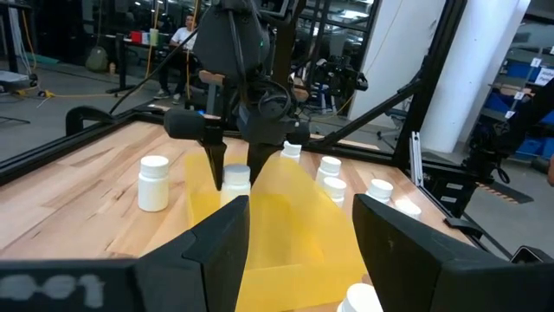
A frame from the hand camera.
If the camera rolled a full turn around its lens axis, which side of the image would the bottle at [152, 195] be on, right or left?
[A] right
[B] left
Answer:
[B] left
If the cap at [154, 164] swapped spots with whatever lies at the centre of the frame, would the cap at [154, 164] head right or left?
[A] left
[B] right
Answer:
[B] right
